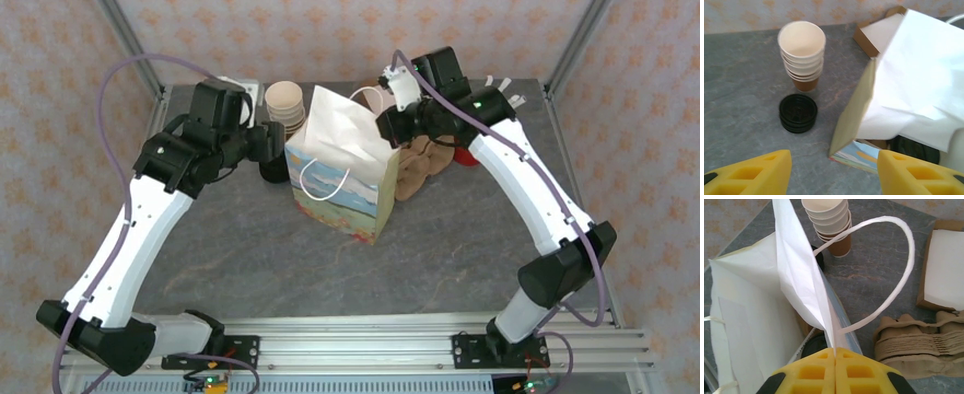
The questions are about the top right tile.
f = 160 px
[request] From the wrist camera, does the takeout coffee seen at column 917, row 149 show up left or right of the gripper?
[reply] Right.
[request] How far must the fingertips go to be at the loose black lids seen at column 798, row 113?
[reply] 30.1 centimetres.
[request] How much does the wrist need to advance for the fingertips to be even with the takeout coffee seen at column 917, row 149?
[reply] 15.4 centimetres.
